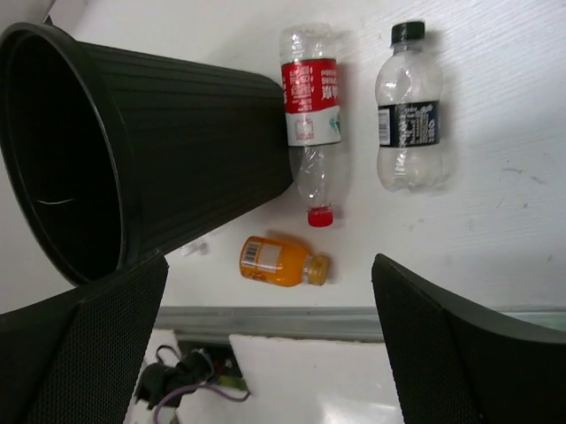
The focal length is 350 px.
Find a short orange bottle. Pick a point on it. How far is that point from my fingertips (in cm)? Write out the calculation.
Where the fingertips would meet: at (268, 255), depth ~ 14.9 cm
Short orange bottle: at (286, 264), depth ~ 46.4 cm
Ahead = object depth - fingertip depth = 46.4 - 14.9 = 31.5 cm
Right of the fingertips ~ 1.0 cm
Down from the fingertips ~ 4.6 cm
Straight-line distance = sqrt(ahead**2 + right**2 + down**2) = sqrt(31.5**2 + 1.0**2 + 4.6**2) = 31.8 cm
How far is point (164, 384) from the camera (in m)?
0.63
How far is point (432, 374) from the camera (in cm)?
8.7
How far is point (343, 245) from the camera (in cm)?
46.4
